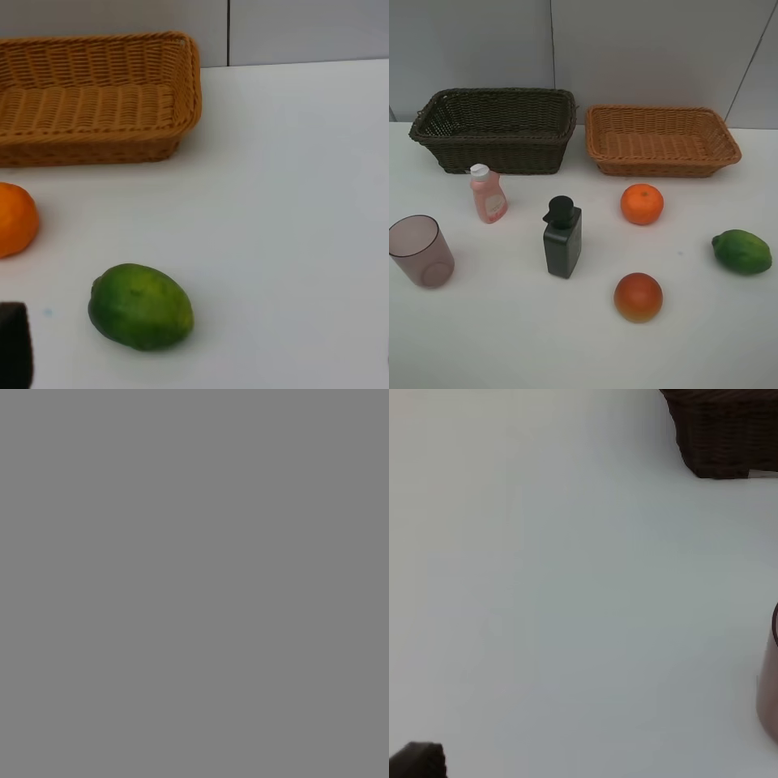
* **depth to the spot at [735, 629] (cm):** 43.9
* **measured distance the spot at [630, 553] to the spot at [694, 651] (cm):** 10.5
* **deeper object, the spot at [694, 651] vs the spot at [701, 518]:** spot at [701, 518]
